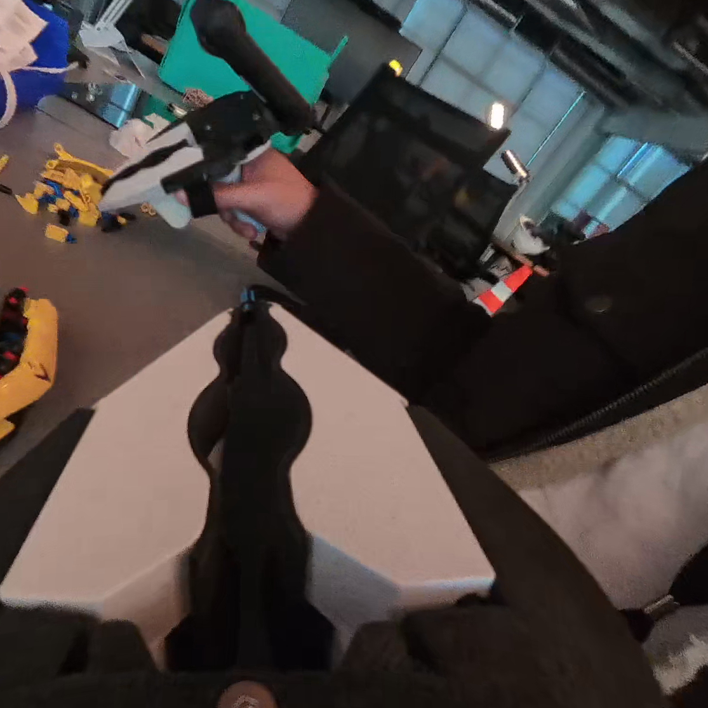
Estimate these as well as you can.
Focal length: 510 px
Question: camera distance: the point at (580, 454) less than the point at (296, 96)?
(a) Yes (b) No
Answer: (a)

Question: Between the point at (652, 358) and the point at (68, 622), what's the distance?
(a) 20 centimetres (b) 115 centimetres (c) 64 centimetres (d) 36 centimetres
Answer: (d)

Question: Check which of the point at (50, 505) and the point at (166, 244) is farther from the camera.
(a) the point at (166, 244) (b) the point at (50, 505)
Answer: (a)

Question: Kindly provide the distance between the point at (580, 454) and the point at (50, 505).
(a) 34 centimetres (b) 61 centimetres
Answer: (a)

Question: From where the camera is, is the point at (552, 620) the more distant one compared to the point at (652, 358)?
(a) Yes (b) No
Answer: (b)

Question: Tell me how far into the scene the point at (68, 622) sits, measured from the camera.
(a) 2 centimetres (b) 3 centimetres (c) 1 centimetre (d) 5 centimetres
Answer: (d)

Question: What's the as-the-crow-flies distance from the point at (552, 620) to the point at (296, 96)?
(a) 42 centimetres (b) 96 centimetres (c) 64 centimetres
Answer: (a)

